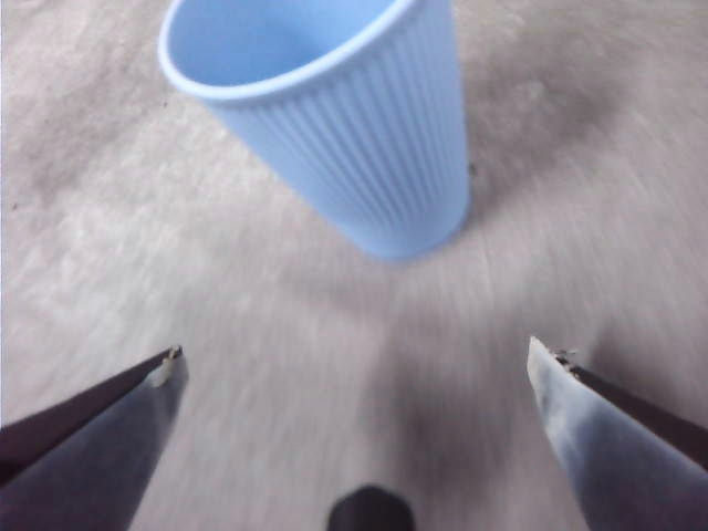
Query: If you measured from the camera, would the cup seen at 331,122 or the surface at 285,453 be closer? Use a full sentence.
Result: Comparing the cup seen at 331,122 and the surface at 285,453, the smaller distance from the camera belongs to the cup seen at 331,122.
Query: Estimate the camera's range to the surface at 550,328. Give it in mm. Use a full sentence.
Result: Along the camera's viewing axis, the surface at 550,328 is 173 millimetres out.
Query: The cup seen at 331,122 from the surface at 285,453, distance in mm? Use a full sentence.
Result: The vector from the cup seen at 331,122 to the surface at 285,453 has a length of 122 millimetres.
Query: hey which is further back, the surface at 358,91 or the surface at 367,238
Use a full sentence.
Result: Out of the surface at 358,91 and the surface at 367,238, the one further from the camera is the surface at 367,238.
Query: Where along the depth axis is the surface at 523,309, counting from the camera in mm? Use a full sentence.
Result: From where the picture was taken, the surface at 523,309 is about 179 millimetres away.
